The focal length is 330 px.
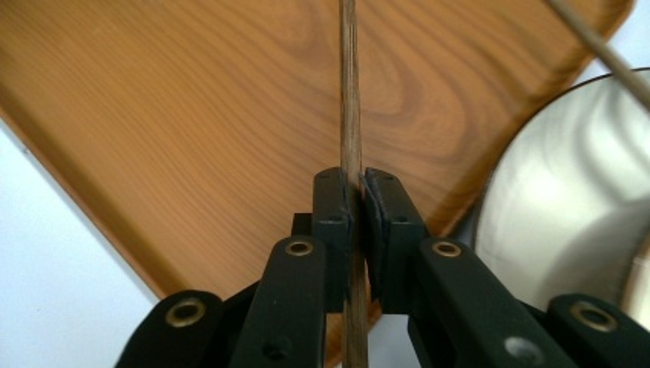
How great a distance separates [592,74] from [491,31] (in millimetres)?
53

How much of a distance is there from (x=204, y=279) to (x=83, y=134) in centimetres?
8.7

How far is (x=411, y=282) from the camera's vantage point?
77 mm

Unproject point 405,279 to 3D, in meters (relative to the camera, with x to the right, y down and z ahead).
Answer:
(0.019, 0.023, 0.078)

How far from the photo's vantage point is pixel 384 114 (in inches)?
6.03

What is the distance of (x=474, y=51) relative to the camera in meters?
0.164

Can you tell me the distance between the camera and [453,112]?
0.154 m

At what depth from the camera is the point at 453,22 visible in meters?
0.168

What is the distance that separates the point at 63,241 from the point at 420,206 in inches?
5.86

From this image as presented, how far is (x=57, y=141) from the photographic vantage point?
14.6 cm

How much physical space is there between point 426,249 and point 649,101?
5.12 inches

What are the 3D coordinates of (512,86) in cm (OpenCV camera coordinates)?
(9.0, -4.7, 15.9)

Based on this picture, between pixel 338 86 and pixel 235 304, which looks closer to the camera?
pixel 235 304

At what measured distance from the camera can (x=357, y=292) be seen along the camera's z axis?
0.297ft

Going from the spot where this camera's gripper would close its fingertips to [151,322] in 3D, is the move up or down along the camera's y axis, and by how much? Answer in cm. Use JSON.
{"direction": "down", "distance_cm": 1.7}

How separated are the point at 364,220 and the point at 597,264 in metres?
0.106

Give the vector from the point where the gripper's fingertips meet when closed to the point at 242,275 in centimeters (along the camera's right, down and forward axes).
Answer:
(-4.1, 3.0, 2.0)

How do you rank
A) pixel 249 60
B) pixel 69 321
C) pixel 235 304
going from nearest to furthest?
pixel 235 304 → pixel 69 321 → pixel 249 60

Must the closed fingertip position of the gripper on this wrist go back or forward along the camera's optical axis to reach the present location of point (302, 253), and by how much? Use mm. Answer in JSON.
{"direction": "back", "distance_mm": 42}

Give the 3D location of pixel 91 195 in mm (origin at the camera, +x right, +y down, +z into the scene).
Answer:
(-98, 5, 139)

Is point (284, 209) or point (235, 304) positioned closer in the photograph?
point (235, 304)

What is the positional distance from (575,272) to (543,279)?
0.049 feet

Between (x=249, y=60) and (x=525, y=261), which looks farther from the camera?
(x=249, y=60)

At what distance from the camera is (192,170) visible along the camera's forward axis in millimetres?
144

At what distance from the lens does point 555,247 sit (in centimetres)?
13.4

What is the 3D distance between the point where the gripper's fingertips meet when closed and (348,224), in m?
0.033

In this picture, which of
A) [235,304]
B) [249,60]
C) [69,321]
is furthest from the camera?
[249,60]
